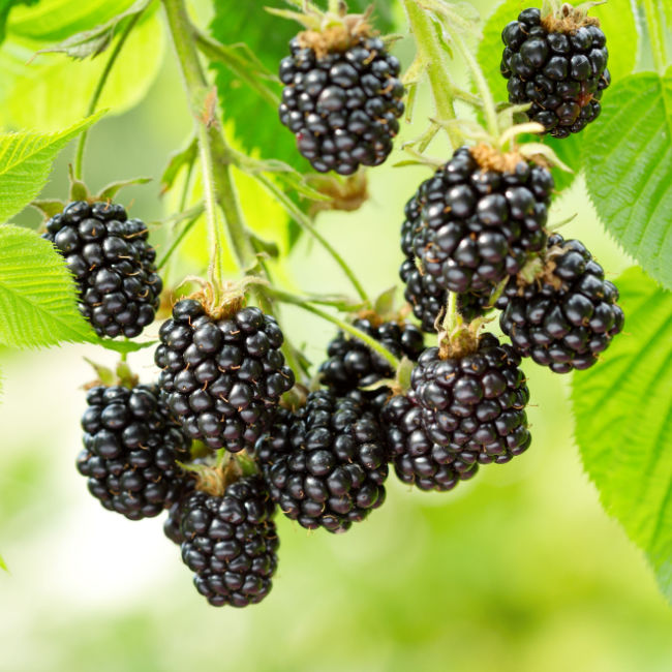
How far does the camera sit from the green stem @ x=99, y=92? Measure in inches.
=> Roughly 8.3 in.
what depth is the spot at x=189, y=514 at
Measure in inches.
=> Roughly 7.7 in.
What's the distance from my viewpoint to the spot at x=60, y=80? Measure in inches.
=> Roughly 10.3 in.
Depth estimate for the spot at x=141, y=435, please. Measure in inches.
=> Roughly 7.7 in.
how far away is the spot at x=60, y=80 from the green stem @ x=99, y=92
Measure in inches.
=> Roughly 2.2 in.
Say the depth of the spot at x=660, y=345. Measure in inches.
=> Roughly 8.3 in.
